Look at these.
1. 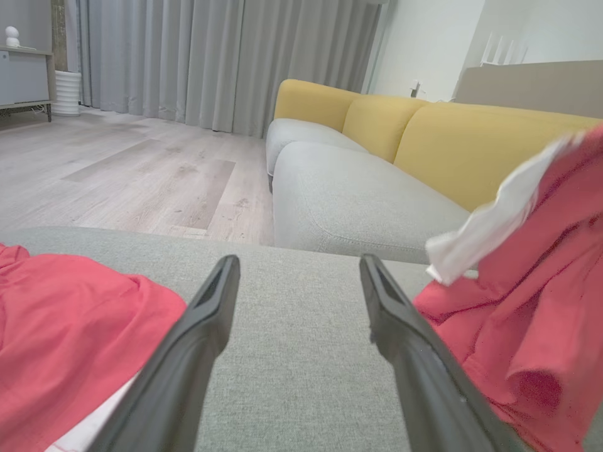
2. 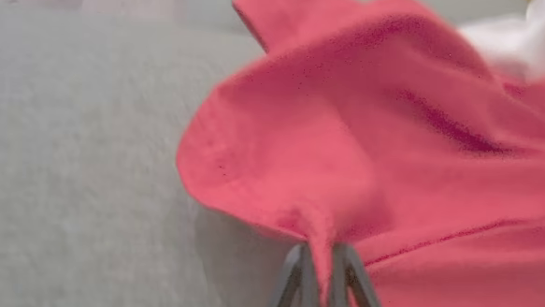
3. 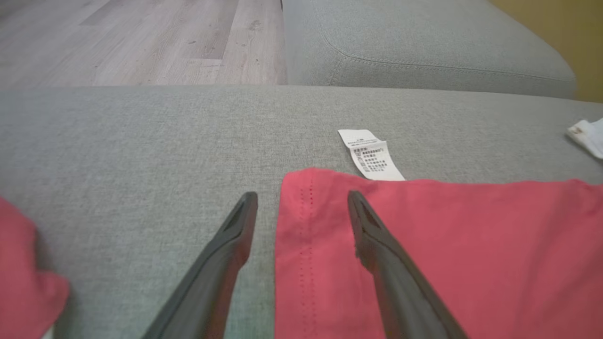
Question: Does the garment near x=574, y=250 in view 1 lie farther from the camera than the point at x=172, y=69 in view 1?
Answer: nope

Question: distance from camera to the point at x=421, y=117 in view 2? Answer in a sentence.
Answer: Looking through the camera, the point at x=421, y=117 in view 2 is about 0.18 m away.

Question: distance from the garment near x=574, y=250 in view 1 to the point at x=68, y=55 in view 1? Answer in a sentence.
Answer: The distance from the garment near x=574, y=250 in view 1 to the point at x=68, y=55 in view 1 is 3.77 m.

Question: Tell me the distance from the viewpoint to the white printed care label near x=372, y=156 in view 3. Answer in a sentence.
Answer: The camera sees the white printed care label near x=372, y=156 in view 3 at a depth of 0.16 m.

